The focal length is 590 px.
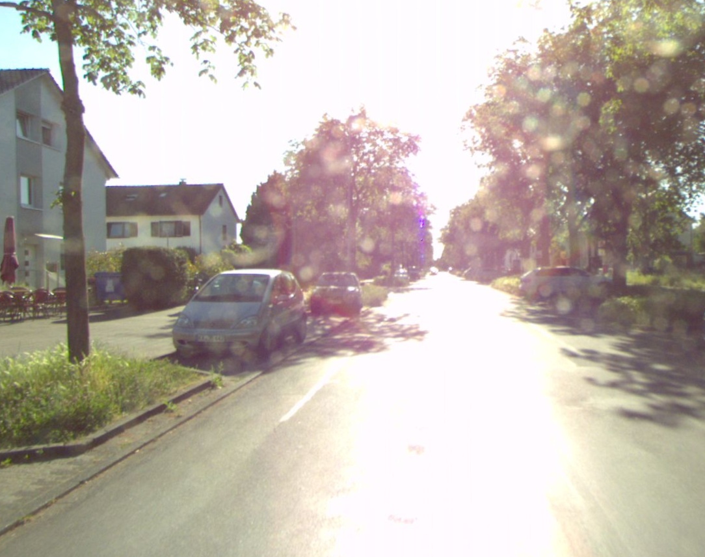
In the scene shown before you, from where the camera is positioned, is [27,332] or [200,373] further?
[27,332]

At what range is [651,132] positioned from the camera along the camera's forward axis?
15.1 meters

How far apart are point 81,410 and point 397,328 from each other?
10.3 meters

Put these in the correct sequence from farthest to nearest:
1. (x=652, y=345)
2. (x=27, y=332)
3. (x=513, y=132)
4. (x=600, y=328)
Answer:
(x=513, y=132) → (x=27, y=332) → (x=600, y=328) → (x=652, y=345)

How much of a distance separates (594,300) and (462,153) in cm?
1985

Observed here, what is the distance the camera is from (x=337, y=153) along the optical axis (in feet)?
87.4

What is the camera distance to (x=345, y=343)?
44.2 feet

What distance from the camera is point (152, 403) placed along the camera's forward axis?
7.34m

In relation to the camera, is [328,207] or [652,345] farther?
[328,207]

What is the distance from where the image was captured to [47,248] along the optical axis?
89.6 ft

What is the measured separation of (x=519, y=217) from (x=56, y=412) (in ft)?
126

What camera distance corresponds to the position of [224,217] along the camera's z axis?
5339cm

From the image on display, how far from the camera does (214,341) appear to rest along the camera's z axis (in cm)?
1058

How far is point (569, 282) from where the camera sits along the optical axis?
89.7ft

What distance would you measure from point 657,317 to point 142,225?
44162 mm

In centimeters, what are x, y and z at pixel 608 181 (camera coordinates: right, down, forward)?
(886, -330, 1930)

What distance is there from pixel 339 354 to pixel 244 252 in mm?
44583

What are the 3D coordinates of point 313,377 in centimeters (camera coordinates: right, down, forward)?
(-54, 156, 958)

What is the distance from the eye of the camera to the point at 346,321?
733 inches

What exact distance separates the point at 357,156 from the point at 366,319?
1435 centimetres

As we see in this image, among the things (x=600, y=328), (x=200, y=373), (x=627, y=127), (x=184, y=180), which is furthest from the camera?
(x=184, y=180)

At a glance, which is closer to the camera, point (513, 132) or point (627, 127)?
point (627, 127)

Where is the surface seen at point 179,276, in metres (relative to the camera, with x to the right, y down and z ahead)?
(-6.07, -0.07, 22.38)
